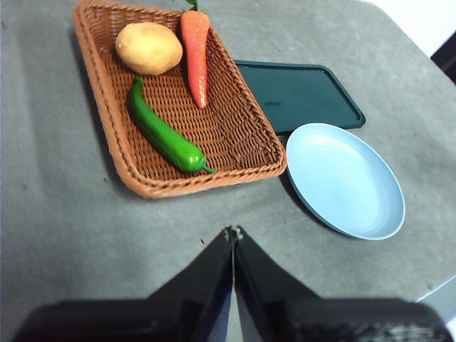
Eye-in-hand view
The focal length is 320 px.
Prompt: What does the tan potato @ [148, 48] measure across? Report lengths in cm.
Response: ~8.6 centimeters

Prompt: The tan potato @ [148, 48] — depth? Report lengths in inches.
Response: ~15.7 inches

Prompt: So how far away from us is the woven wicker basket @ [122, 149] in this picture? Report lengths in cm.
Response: ~30.4 centimeters

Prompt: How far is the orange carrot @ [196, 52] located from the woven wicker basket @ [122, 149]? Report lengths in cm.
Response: ~20.8 centimeters

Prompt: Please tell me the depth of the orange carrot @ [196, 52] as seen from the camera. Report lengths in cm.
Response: ~44.5 centimeters

